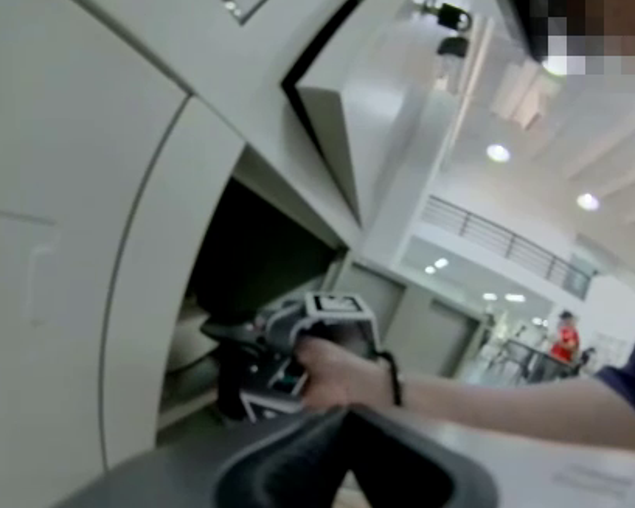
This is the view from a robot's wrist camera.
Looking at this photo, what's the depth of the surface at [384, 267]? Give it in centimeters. 31.7 cm from the camera.
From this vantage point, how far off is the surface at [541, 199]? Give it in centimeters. About 456.7 cm.
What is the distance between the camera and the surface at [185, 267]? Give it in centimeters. Its depth is about 8.7 cm.
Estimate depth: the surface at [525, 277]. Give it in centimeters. Looks like 460.0 cm.
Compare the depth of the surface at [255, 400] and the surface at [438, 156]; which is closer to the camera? I'd say the surface at [255, 400].
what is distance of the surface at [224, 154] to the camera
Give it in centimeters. 8.5 cm or so.
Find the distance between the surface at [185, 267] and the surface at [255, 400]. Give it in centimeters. approx 14.6 cm
